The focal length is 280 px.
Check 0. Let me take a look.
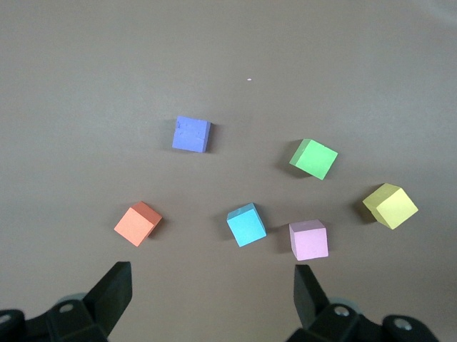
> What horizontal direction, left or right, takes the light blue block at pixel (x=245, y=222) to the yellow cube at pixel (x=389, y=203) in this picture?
right
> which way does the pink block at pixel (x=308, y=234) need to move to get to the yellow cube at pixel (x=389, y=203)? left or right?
right
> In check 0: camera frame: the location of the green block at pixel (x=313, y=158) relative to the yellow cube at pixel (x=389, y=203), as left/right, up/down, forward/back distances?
0.152m to the left; 0.087m up; 0.007m back
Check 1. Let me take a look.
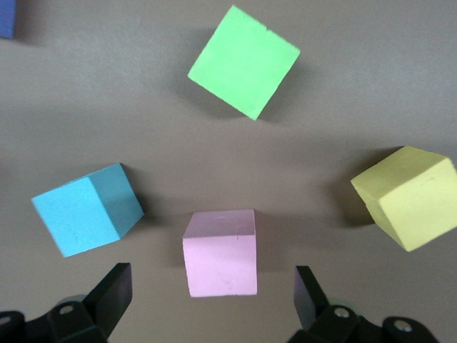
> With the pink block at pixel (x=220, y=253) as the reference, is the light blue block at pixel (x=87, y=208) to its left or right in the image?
left
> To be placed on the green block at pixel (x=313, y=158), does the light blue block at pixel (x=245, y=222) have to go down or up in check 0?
up
